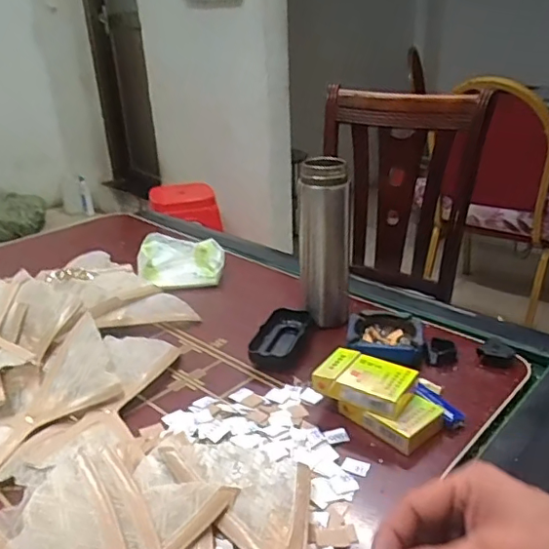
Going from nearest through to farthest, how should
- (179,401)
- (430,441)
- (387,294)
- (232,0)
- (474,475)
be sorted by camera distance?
(474,475)
(430,441)
(179,401)
(387,294)
(232,0)

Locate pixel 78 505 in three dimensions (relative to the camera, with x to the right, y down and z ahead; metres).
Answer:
(-0.138, 0.163, 0.385)

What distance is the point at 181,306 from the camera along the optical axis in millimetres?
738

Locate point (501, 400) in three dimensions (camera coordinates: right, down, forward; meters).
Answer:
(0.240, 0.133, 0.557)

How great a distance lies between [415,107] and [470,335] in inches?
31.16

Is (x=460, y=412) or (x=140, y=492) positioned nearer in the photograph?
(x=140, y=492)

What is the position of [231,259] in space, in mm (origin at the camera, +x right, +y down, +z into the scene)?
(-71, -23, 924)

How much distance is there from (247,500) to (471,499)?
19.1 cm

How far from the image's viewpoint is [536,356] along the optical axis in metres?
0.621

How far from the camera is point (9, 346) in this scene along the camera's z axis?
601 millimetres

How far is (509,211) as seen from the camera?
1.883 m

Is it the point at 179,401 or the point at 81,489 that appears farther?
the point at 179,401

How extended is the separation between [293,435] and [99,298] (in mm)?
312

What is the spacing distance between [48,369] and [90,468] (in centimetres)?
21.9

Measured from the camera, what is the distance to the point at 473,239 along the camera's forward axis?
8.133 ft

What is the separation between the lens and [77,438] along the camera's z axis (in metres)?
0.504

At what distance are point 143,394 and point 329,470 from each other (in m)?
0.234

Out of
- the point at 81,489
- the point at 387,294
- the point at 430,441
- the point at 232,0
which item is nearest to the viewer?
the point at 81,489

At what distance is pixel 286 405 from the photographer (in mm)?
562

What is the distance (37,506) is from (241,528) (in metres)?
0.143

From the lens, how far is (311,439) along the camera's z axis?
50.7 cm

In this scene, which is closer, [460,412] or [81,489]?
[81,489]

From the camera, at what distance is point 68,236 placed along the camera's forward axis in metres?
1.073
